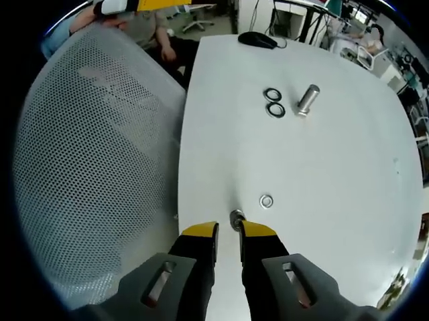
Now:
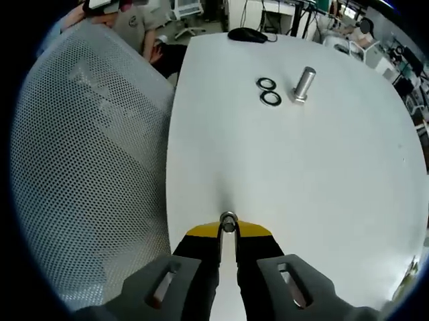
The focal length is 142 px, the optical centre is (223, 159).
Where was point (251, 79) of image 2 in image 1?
[258, 88]
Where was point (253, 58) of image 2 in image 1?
[261, 66]
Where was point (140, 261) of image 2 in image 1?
[148, 251]
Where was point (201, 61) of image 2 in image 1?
[212, 64]
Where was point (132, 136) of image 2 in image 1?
[146, 137]
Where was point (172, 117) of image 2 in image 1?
[183, 120]
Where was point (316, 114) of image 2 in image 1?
[315, 127]
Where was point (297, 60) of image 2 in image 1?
[303, 71]
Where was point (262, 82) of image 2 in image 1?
[269, 93]
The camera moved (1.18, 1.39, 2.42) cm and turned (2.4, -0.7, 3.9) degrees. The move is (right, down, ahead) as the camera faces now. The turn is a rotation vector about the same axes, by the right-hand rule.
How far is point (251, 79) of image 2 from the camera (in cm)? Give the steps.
Match in image 1: (258, 88)
Lens distortion: too large to triangulate
Depth by eye ≈ 22.2 cm
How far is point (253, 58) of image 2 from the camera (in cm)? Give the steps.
Match in image 1: (261, 66)
Lens distortion: too large to triangulate
Depth by eye ≈ 24.8 cm
